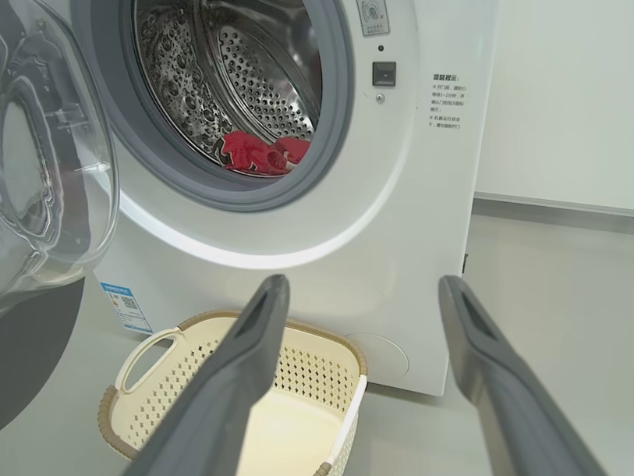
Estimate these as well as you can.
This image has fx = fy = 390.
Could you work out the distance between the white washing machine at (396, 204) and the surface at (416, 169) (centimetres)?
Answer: 4.3
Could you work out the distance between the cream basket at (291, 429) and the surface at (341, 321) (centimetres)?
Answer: 17.2
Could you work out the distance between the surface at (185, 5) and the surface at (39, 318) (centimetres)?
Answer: 56.0
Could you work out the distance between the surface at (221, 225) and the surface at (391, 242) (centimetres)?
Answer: 22.5
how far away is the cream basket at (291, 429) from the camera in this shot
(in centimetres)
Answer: 52.6
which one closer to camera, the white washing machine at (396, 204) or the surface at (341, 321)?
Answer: white washing machine at (396, 204)
